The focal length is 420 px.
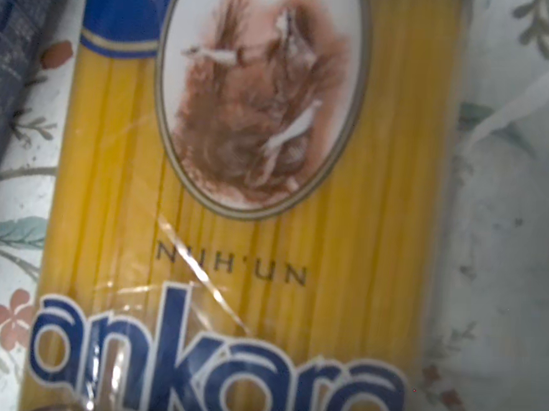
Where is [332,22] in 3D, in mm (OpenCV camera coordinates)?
(10, -32, 83)

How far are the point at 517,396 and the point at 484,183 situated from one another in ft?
0.149

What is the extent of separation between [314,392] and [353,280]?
0.063ft

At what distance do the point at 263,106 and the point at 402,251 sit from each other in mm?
35

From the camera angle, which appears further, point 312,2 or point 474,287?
point 474,287

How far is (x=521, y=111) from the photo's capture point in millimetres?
111

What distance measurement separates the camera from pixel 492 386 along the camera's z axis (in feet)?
0.342

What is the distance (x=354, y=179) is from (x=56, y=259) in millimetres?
58

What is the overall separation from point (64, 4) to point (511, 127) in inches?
4.49

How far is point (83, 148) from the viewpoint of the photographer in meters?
0.078

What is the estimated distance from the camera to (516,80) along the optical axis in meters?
0.111

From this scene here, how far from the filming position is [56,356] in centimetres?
7.1

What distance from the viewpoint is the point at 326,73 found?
3.23 inches

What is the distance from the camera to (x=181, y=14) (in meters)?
0.080

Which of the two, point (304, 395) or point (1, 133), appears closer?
point (304, 395)

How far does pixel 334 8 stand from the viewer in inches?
3.28

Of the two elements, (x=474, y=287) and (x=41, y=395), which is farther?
(x=474, y=287)

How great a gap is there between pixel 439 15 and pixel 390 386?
0.214ft

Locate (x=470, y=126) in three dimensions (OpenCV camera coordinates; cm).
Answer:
(4.4, -1.7, 10.9)

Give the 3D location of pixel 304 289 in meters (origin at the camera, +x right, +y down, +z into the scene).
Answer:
(0.005, 0.014, 0.076)

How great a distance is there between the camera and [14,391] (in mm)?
94
